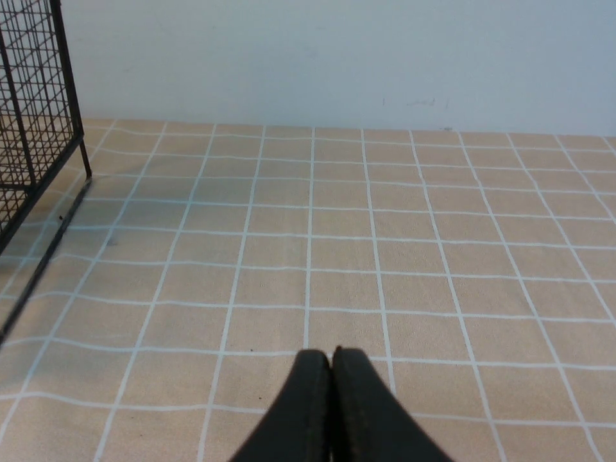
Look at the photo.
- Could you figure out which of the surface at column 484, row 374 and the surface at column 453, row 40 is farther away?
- the surface at column 453, row 40
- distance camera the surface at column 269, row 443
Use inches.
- 3.1 inches
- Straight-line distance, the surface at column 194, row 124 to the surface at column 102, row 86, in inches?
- 3.6 inches
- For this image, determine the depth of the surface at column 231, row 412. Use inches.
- 11.7 inches
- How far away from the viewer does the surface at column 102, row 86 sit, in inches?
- 21.9 inches
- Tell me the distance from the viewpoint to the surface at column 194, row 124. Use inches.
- 22.3 inches
